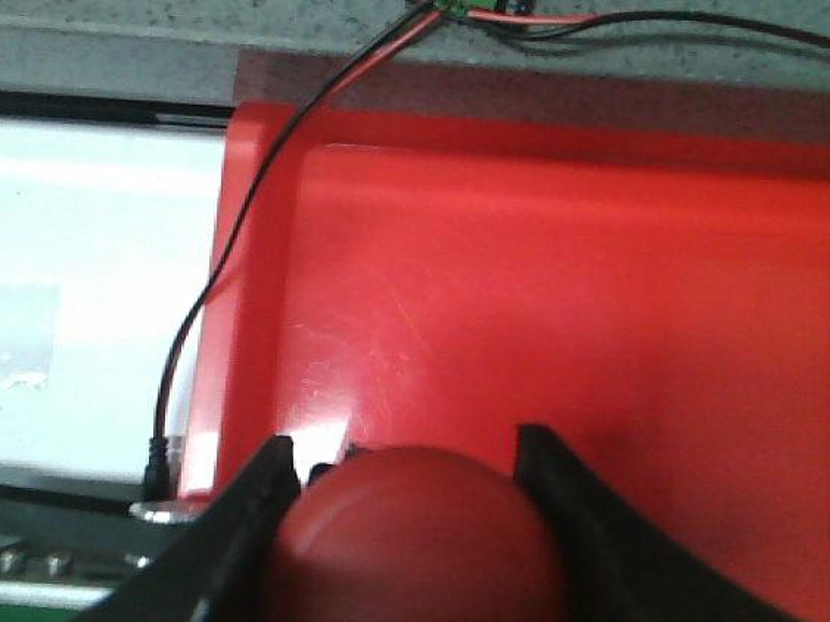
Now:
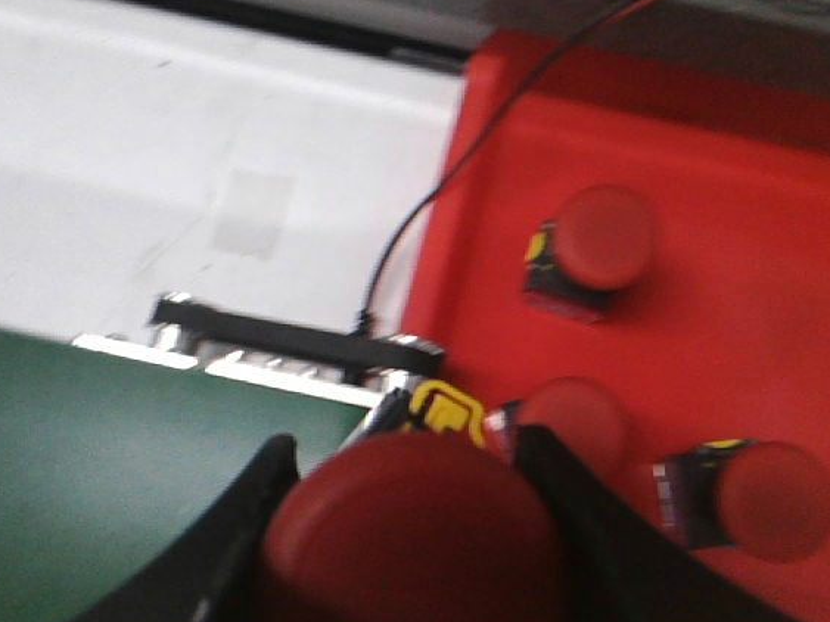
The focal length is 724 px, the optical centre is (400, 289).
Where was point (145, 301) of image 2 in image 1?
out of view
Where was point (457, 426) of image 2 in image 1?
hidden
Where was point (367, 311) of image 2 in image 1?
[161, 438]
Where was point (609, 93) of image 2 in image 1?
[397, 138]
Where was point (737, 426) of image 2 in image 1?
hidden
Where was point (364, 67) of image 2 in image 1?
[124, 141]
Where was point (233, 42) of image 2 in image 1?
out of view
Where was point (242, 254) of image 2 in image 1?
[9, 386]
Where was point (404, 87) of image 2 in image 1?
[173, 159]
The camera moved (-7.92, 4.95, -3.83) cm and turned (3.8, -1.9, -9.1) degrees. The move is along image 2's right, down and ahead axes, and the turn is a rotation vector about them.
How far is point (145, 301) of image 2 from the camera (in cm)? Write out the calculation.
In image 1: out of view, so can't triangulate
Depth by eye ≈ 32.5 cm
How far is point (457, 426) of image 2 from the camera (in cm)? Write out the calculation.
In image 1: hidden, so can't triangulate
Depth by eye ≈ 25.3 cm
